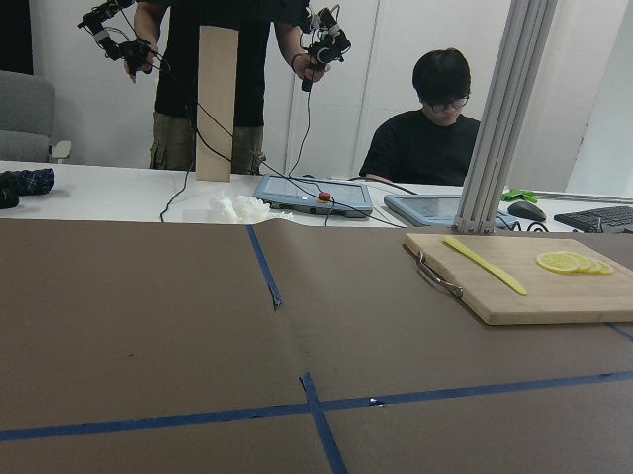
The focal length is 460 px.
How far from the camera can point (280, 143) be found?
2.623 meters

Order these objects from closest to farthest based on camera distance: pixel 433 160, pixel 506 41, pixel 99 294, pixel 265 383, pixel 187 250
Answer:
pixel 265 383, pixel 99 294, pixel 187 250, pixel 506 41, pixel 433 160

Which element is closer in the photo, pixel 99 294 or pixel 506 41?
pixel 99 294

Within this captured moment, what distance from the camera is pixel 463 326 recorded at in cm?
51.3

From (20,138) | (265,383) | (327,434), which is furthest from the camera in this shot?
(20,138)

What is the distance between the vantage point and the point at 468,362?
0.450 meters

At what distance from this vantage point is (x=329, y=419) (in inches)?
14.00

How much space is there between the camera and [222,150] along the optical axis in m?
1.262

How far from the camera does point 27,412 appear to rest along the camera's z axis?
0.323 metres

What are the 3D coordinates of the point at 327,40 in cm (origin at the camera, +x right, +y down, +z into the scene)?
(2.9, -53.1, 122.8)

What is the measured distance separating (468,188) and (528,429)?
477 mm

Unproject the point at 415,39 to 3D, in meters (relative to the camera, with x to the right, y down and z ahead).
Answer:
(0.560, -1.139, 2.605)

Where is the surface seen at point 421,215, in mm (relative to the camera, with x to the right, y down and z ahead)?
(260, -59, 1140)

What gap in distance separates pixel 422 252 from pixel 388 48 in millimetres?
2220

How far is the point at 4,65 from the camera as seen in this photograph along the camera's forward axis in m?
2.028

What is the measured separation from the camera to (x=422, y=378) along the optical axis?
0.418 metres

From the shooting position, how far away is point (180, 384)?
369 millimetres

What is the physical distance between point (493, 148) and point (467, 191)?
8.0 cm

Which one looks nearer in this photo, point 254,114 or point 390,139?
point 254,114

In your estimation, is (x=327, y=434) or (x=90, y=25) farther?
(x=90, y=25)

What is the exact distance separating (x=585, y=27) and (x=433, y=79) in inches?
51.15

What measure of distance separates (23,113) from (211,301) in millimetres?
2009

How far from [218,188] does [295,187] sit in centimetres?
20.6
